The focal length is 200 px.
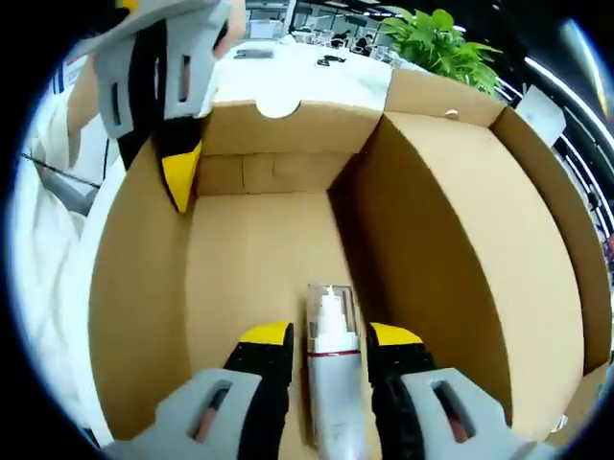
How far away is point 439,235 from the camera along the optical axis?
9.3 cm

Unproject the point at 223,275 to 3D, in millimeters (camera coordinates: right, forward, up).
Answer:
(-72, 131, -31)

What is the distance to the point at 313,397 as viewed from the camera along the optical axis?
8.6 cm

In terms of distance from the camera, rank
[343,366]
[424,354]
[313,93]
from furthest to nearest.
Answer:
[313,93] → [343,366] → [424,354]

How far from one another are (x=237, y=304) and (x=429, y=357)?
0.119 metres

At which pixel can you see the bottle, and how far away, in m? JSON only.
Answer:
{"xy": [331, 383], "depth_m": 0.085}

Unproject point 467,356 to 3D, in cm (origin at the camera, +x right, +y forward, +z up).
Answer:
(7.2, 6.8, -6.2)

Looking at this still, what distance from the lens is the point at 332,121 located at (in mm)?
124

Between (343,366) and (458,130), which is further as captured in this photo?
(458,130)

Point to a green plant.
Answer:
(436,38)

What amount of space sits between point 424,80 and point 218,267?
211 millimetres

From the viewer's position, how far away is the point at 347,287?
0.380 feet

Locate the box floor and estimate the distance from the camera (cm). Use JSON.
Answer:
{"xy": [254, 249], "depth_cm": 14.7}

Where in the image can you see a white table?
(288, 77)

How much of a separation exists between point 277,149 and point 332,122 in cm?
4.4

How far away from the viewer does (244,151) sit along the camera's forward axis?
0.129 m

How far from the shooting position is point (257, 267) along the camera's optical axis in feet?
0.461

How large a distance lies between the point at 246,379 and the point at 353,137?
0.156 m

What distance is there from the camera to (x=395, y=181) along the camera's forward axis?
0.410 ft

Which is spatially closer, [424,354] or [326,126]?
[424,354]

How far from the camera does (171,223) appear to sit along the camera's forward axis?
106mm
